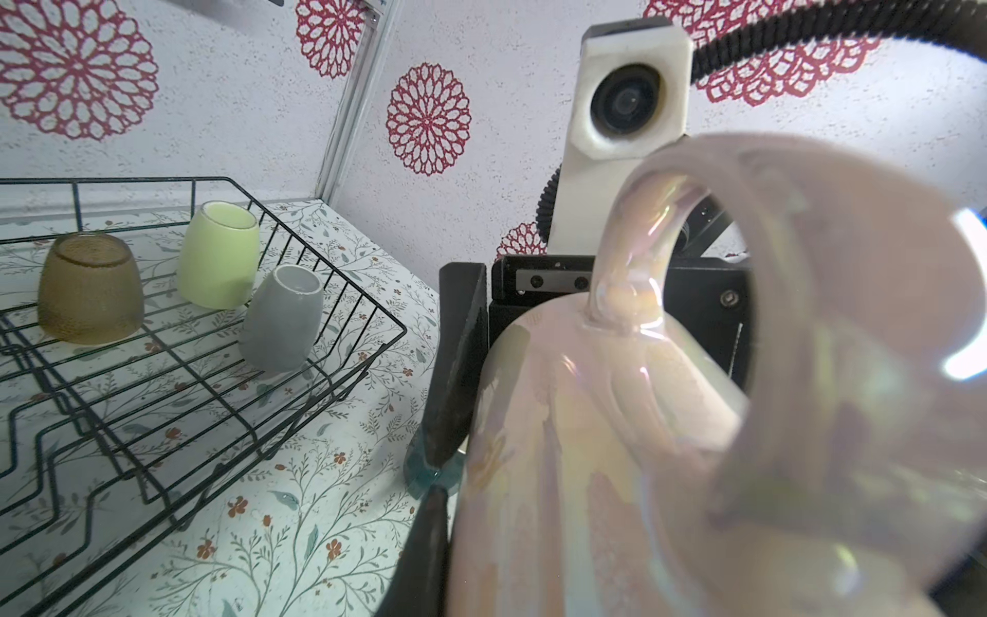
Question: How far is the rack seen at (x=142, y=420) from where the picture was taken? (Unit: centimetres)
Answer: 32.7 cm

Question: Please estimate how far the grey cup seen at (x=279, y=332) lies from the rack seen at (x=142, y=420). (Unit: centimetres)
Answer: 13.7 cm

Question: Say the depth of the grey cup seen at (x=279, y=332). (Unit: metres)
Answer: 0.387 m

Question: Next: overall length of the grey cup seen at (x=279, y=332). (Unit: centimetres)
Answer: 12.1 cm

